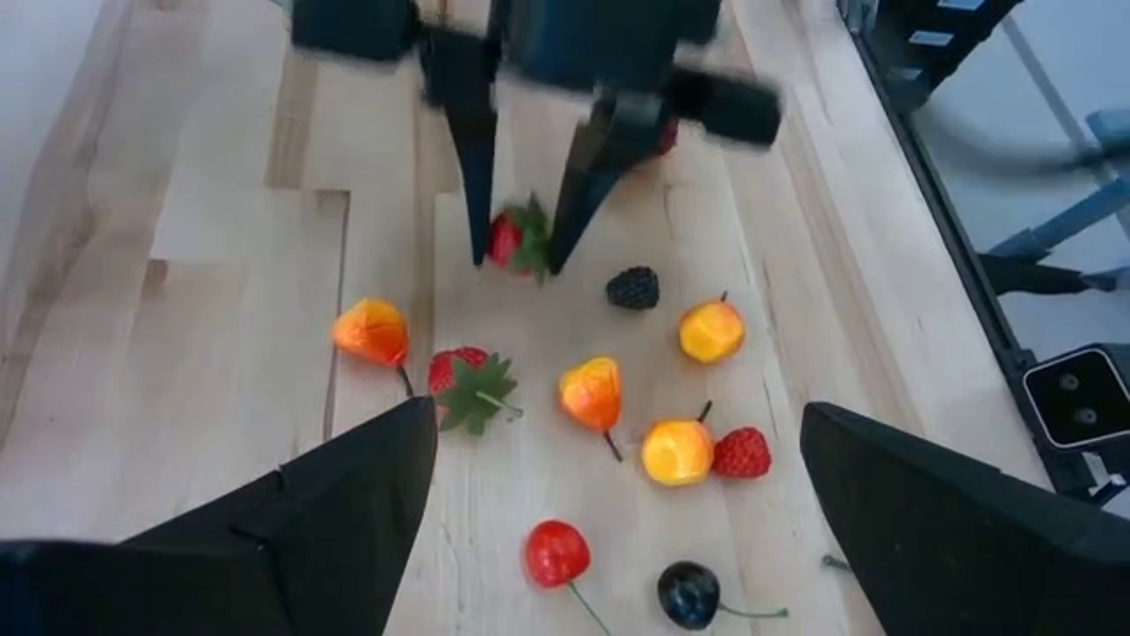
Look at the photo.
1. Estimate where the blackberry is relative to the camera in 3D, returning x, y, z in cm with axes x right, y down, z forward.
[3.1, -1.7, 28.6]
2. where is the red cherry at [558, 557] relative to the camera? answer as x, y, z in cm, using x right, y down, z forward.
[-0.4, 9.1, 22.2]
